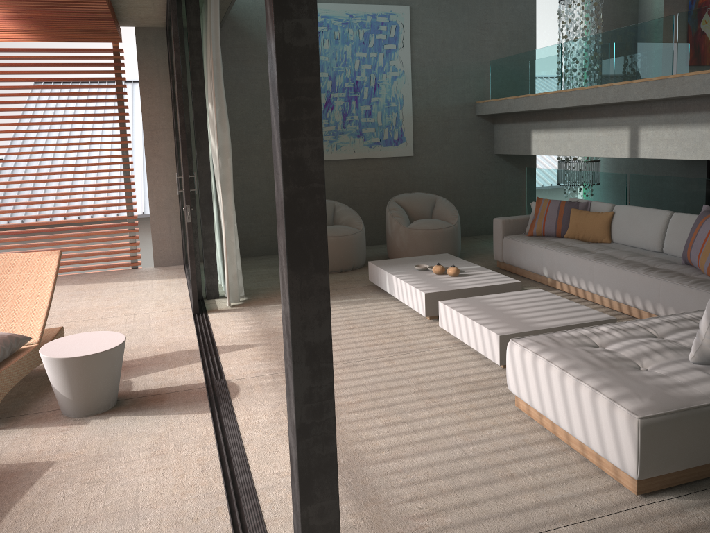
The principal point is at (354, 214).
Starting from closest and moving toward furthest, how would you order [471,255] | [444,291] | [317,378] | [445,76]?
[317,378] < [444,291] < [471,255] < [445,76]

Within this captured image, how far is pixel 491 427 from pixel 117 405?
2.20 metres

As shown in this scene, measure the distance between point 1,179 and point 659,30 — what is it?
10.6 metres

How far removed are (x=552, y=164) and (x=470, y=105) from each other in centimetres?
176

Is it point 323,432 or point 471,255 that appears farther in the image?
point 471,255

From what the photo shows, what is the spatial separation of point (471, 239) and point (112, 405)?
239 inches

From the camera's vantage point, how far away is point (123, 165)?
25.1 ft

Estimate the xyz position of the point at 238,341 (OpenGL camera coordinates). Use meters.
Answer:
(-0.90, -0.98, -4.73)

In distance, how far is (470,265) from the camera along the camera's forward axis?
19.6ft

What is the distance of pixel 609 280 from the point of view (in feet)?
16.7

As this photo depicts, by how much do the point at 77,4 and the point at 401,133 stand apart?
14.7 ft

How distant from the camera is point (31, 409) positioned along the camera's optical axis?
3681 millimetres

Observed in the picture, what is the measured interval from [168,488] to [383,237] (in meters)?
6.10

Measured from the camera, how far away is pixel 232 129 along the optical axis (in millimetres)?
7894

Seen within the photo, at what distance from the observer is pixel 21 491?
281 centimetres

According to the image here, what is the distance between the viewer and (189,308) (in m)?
5.81

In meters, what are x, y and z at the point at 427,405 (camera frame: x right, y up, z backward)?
(0.41, -1.08, -3.49)

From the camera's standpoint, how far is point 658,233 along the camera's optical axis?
5505 mm

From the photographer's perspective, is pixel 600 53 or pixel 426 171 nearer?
pixel 600 53

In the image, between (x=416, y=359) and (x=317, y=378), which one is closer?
(x=317, y=378)

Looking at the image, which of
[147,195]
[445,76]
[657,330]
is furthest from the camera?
[147,195]

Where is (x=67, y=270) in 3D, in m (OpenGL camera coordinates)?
(-3.54, -0.68, -7.54)

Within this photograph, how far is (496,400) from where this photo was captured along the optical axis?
3.52 m
